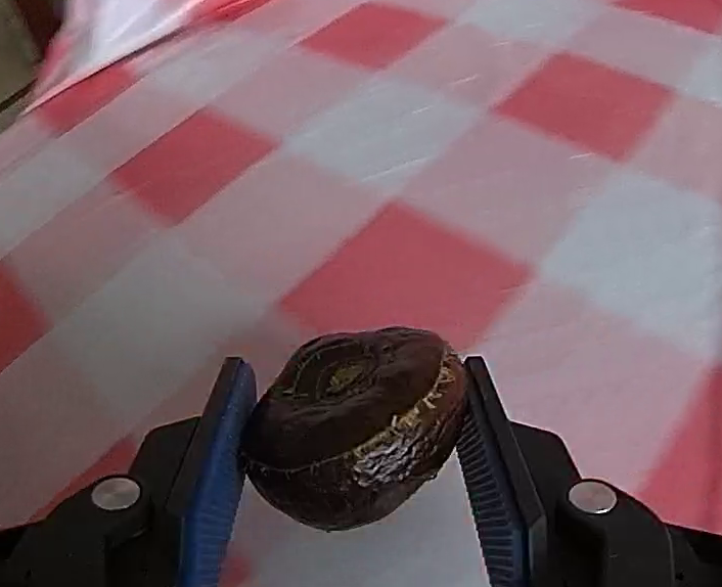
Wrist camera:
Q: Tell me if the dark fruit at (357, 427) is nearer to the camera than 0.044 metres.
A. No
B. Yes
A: A
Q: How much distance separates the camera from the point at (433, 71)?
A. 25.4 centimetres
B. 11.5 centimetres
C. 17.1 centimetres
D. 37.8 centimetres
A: A
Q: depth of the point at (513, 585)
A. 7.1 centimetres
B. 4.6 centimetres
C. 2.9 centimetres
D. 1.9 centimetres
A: A
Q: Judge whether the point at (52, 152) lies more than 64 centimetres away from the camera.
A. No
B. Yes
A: A
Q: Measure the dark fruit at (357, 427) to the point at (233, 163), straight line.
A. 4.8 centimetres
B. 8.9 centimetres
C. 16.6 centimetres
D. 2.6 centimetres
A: C
